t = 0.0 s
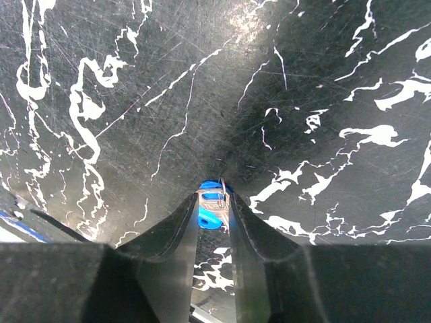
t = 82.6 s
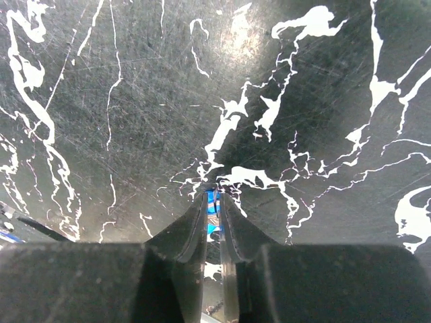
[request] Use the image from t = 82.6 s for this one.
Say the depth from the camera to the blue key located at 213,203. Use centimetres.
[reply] approximately 16.2 centimeters
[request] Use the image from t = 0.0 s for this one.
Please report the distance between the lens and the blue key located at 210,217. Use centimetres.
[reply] approximately 18.0 centimeters
